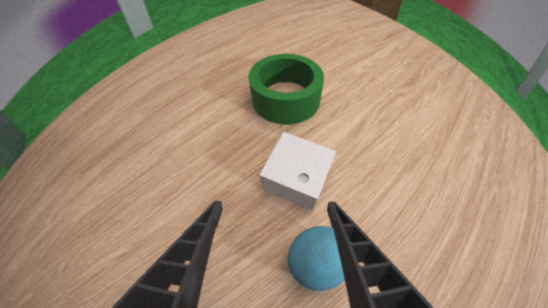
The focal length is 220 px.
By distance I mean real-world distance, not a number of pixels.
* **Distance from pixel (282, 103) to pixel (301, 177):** 9.8 cm
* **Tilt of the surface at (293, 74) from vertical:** 0 deg
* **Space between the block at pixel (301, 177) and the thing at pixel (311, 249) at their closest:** 2.5 cm
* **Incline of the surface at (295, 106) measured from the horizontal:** 90 deg
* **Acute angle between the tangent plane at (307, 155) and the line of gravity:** 90 deg
